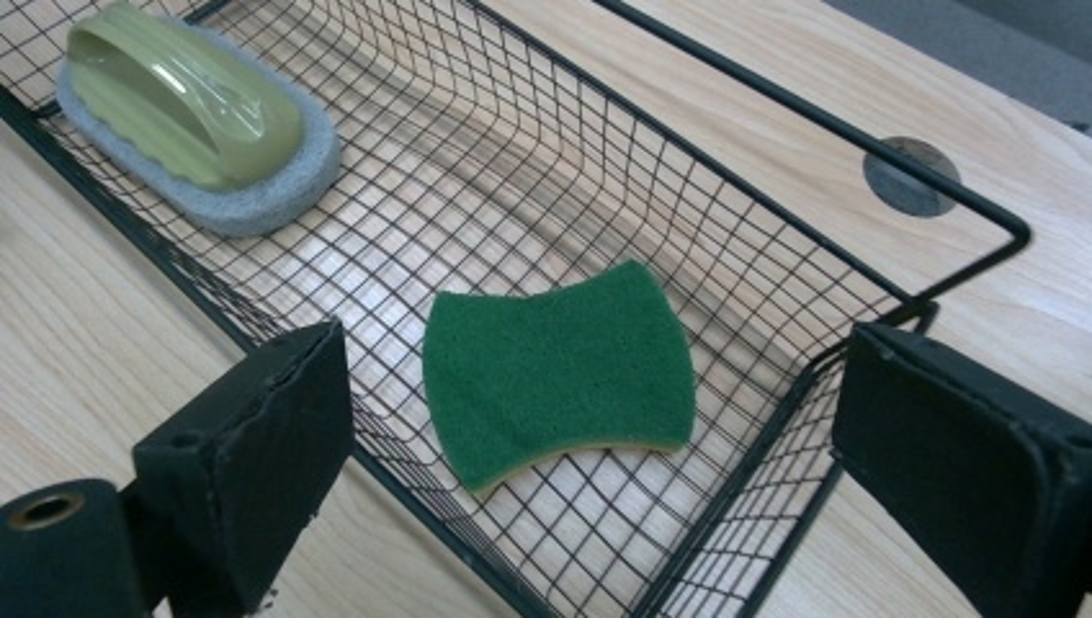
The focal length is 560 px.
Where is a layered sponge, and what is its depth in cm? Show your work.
Pixel: (560, 366)
Endpoints: (427, 400), (687, 344)
Span in the image = √((687 - 427)² + (400 - 344)²) = 266 px
Physical span ≈ 9.8 cm
Distance from the camera = focal length × physical span / span in the image = 560 × 9.8 / 266 = 20.6 cm
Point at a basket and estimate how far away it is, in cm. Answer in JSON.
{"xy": [516, 184], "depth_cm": 27.3}
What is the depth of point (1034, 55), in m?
1.130
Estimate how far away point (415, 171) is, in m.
0.275
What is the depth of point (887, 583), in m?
0.208
